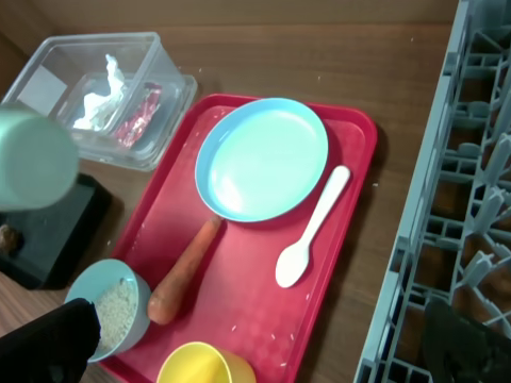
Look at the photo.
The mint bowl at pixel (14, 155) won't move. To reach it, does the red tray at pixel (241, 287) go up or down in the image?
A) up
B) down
A
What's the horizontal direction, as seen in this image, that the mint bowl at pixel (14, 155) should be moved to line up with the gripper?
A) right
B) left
A
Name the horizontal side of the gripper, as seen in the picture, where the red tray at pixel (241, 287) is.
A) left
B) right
A
